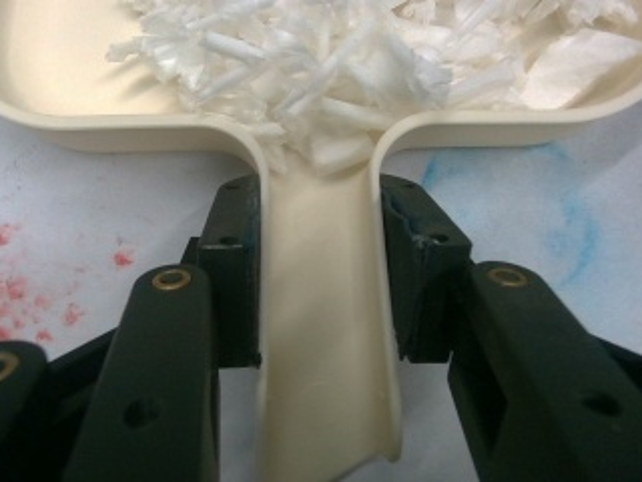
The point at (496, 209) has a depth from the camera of 11.4 cm.
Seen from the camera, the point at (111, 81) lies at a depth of 10.6 cm.
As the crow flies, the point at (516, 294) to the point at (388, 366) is 3.1 cm.
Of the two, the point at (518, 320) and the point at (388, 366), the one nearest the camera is the point at (518, 320).
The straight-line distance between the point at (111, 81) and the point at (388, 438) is 10.6 cm.
